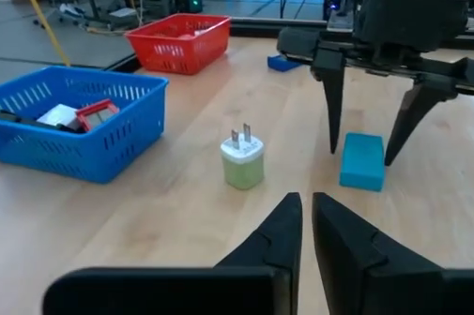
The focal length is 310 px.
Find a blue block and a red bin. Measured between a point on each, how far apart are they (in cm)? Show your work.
Blue block: at (363, 169), depth ~ 24.7 cm
Red bin: at (175, 49), depth ~ 43.4 cm
Difference across the image ~ 26.7 cm
Depth difference = 43.4 - 24.7 = 18.7 cm
Straight-line distance = sqrt(difference across the image**2 + depth difference**2) = sqrt(26.7**2 + 18.7**2) = 32.6 cm
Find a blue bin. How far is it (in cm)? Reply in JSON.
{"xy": [90, 156], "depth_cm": 23.0}
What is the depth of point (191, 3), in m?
4.199
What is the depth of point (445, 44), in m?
0.555
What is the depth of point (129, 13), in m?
3.674
